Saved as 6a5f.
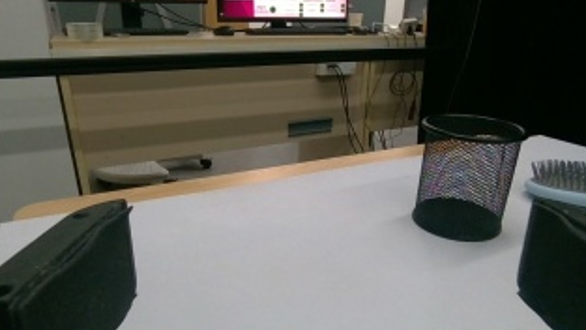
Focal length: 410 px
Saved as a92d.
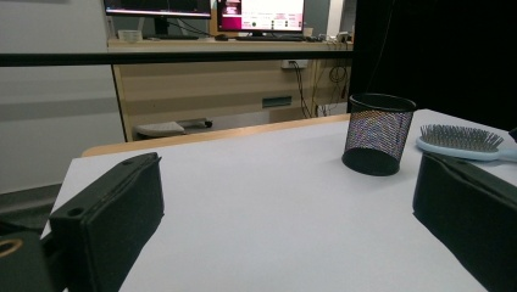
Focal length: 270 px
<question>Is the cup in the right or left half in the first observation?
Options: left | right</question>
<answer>right</answer>
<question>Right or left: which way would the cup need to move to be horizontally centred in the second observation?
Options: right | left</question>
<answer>left</answer>
